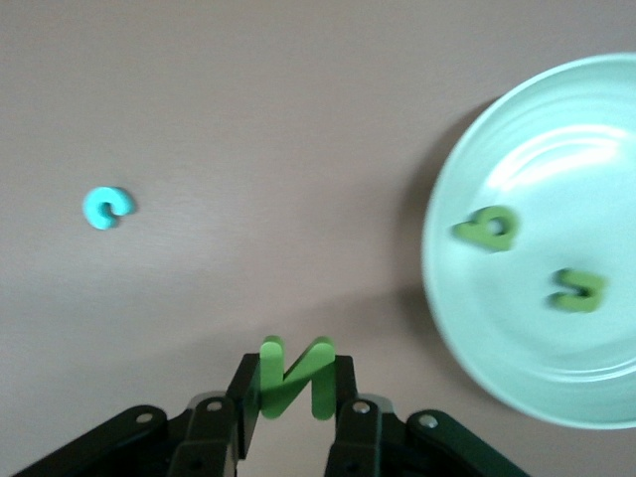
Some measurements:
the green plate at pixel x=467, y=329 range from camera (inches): 8.5
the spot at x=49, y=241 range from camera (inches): 9.2
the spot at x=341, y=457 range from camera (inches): 3.5
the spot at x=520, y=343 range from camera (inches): 8.8
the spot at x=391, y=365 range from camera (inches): 9.3
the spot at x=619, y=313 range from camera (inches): 8.9
